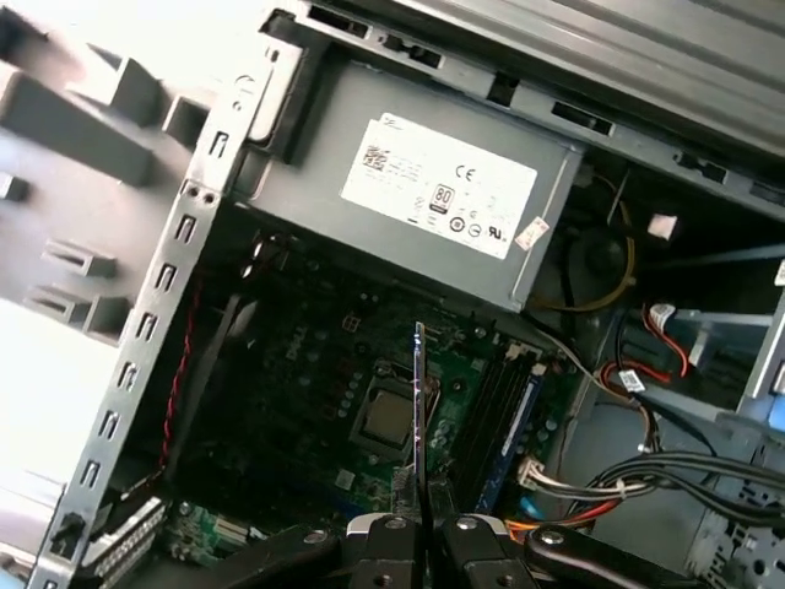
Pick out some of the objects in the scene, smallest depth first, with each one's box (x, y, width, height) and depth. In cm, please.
- metal computer case: [31, 31, 752, 557], 20.2 cm
- red wire: [158, 280, 44, 191], 21.0 cm
- gray power supply: [250, 64, 331, 246], 21.5 cm
- gray plastic panel: [249, 65, 332, 245], 21.6 cm
- black cable bundle: [588, 452, 197, 77], 29.7 cm
- red wire: [567, 501, 52, 22], 30.3 cm
- white cable connector: [518, 456, 27, 35], 33.5 cm
- green motherboard: [168, 255, 401, 308], 35.7 cm
- gray plastic panel: [0, 33, 190, 301], 36.6 cm

